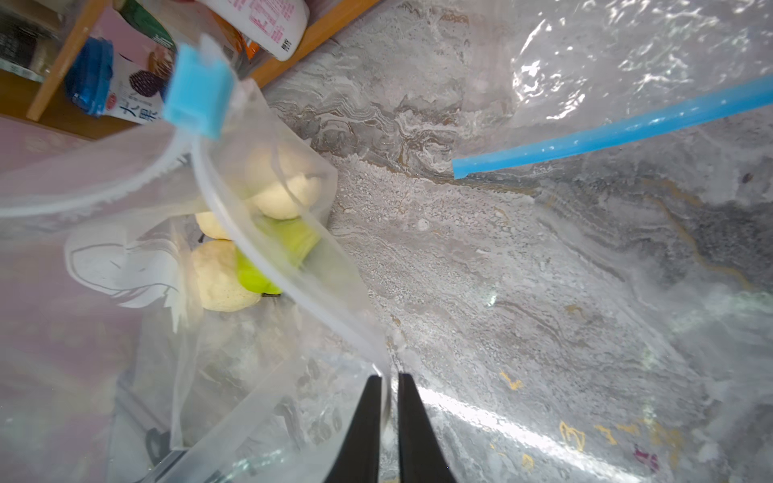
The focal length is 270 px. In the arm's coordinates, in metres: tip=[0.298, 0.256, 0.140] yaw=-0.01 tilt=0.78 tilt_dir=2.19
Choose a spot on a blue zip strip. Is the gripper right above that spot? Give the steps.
Blue zip strip: pixel (653, 126)
Spot straight below the gripper: (473, 331)
Offset right in the image ≈ 0.112 m
Offset up in the image ≈ 0.122 m
Image right, in the arm's axes = (cos(yaw), sin(yaw)) = (cos(-0.01), sin(-0.01)) = (1.000, -0.010)
Image up, in the arm's axes = (-sin(yaw), cos(yaw)) = (0.010, 1.000)
Move = offset right · image right + offset up · image up = 0.112 · (1.000, -0.010) + 0.122 · (0.010, 1.000) = (0.113, 0.121) m
Goal = tip + move = (0.298, 0.256) + (0.113, 0.121) = (0.411, 0.377) m
Distance to move = √(0.113² + 0.121²) = 0.166 m
Lined up (within 0.02 m)? 0.166 ≥ 0.02, so no
